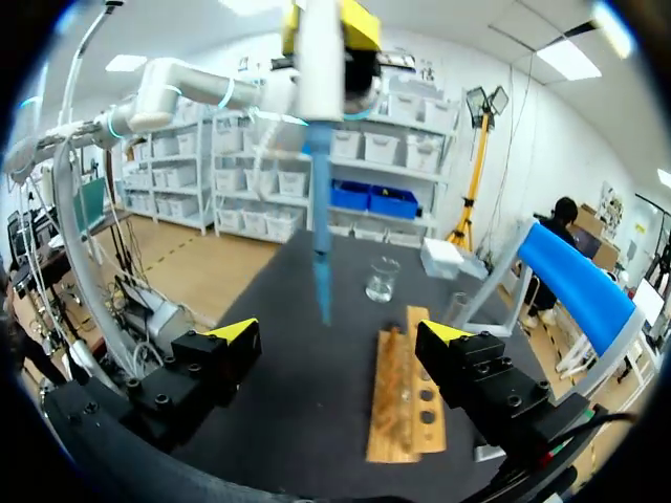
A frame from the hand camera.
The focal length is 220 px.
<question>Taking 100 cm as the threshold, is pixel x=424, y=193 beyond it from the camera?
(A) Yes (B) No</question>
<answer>(A) Yes</answer>
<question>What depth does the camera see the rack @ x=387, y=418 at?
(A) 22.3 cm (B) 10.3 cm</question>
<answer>(A) 22.3 cm</answer>
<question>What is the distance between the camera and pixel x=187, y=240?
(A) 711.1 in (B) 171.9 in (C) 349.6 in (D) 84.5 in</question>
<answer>(D) 84.5 in</answer>
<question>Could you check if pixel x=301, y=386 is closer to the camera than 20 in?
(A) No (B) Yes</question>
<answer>(B) Yes</answer>
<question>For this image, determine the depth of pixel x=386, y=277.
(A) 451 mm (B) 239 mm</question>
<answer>(A) 451 mm</answer>
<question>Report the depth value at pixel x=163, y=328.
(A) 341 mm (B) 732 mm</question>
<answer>(B) 732 mm</answer>
